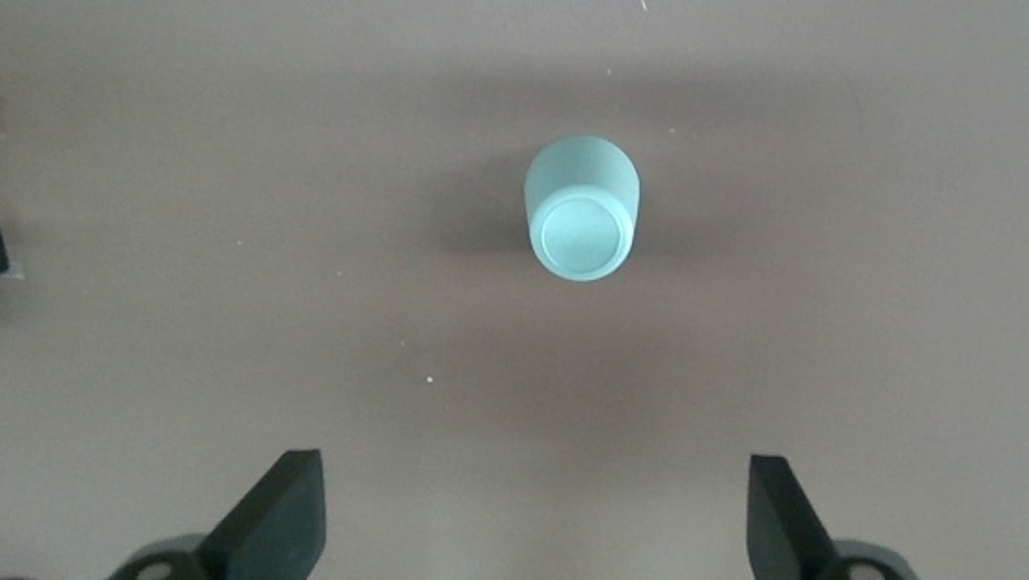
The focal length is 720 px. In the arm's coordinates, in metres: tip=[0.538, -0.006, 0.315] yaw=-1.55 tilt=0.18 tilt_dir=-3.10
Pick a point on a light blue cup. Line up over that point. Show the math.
Light blue cup: at (580, 179)
Going straight down, the gripper lands at: (564, 195)
Error right in the picture ≈ 0.009 m
Error up in the picture ≈ 0.005 m
Picture right, in the arm's axes = (cos(yaw), sin(yaw)) = (cos(-1.55), sin(-1.55)) = (0.021, -1.000)
Picture up, in the arm's axes = (-sin(yaw), cos(yaw)) = (1.000, 0.021)
Move = error right × picture right + error up × picture up = 0.009 × (0.021, -1.000) + 0.005 × (1.000, 0.021) = (0.005, -0.009) m
New position = tip + move = (0.538, -0.006) + (0.005, -0.009) = (0.543, -0.015) m
Length of the move = √(0.005² + (-0.009)²) = 0.010 m
Lined up already (within 0.02 m)? 0.010 < 0.02, so yes
